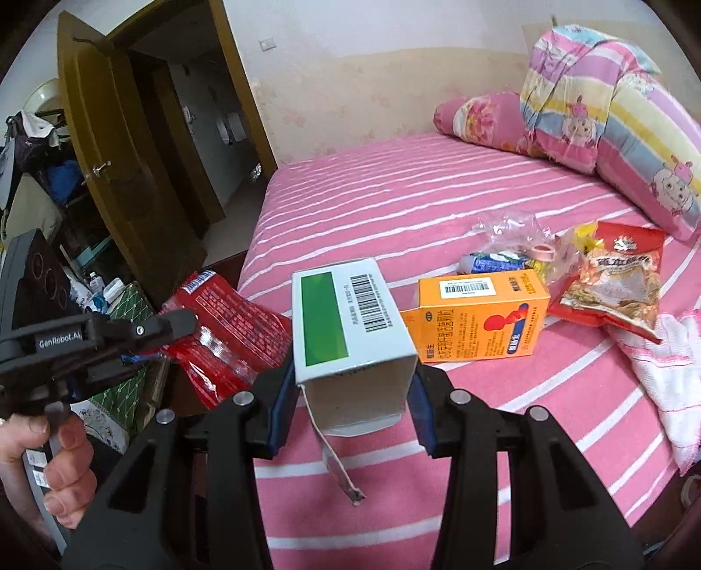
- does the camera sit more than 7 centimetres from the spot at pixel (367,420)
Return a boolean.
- true
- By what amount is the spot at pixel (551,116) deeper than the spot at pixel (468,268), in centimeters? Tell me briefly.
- By about 13.7 centimetres.
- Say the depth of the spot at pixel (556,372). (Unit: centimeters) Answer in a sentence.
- I'd say 17.7 centimetres.
